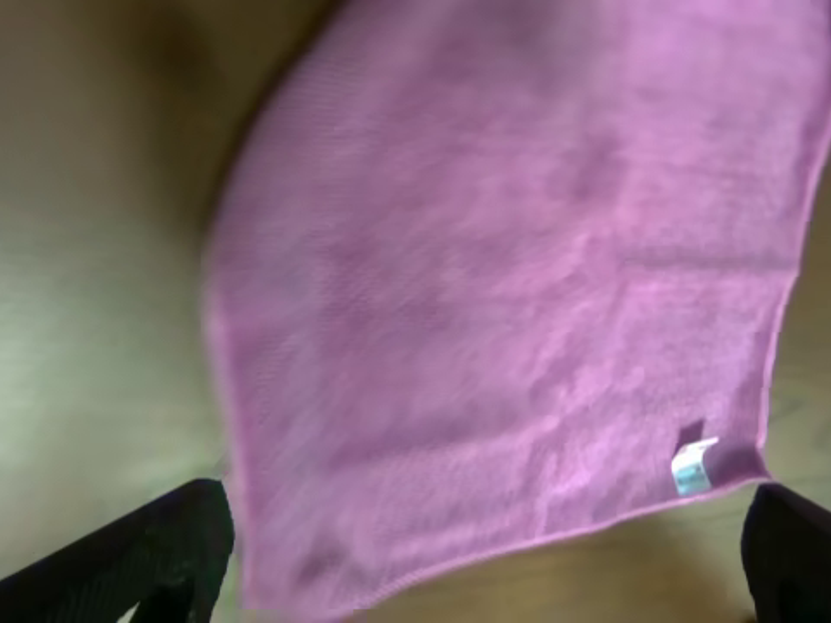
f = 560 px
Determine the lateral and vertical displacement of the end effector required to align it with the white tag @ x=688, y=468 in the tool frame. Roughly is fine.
12 cm to the right / 15 cm down

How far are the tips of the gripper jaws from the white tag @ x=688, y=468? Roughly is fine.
Around 27 cm

